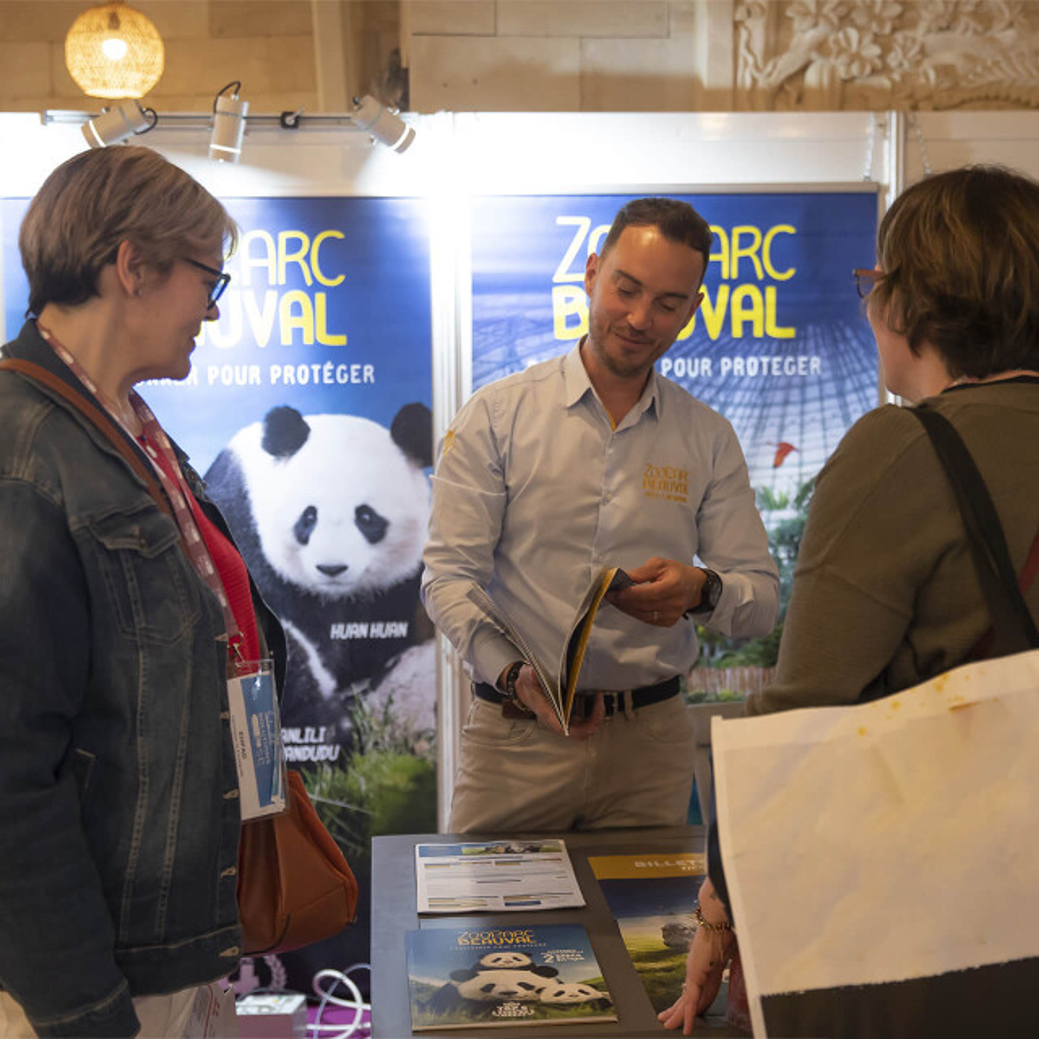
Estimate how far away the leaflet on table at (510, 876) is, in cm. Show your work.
Endpoints: (416, 880), (575, 875)
True size ~ 25.9 cm
Size in the image = sqrt((575 - 416)**2 + (880 - 875)**2) = 159 px
Focal length ~ 1140 px
Distance from the camera = focal length * true size / size in the image = 1140 * 25.9 / 159 = 185.7 cm
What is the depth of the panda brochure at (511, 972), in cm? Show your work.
Endpoints: (408, 980), (602, 971)
True size ~ 25.6 cm
Size in the image = sqrt((602 - 408)**2 + (980 - 971)**2) = 194 px
Distance from the camera = focal length * true size / size in the image = 1140 * 25.6 / 194 = 150.4 cm
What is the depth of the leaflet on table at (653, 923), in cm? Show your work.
Endpoints: (654, 854), (655, 1013)
True size ~ 24.3 cm
Size in the image = sqrt((655 - 654)**2 + (1013 - 854)**2) = 159 px
Distance from the camera = focal length * true size / size in the image = 1140 * 24.3 / 159 = 174.2 cm
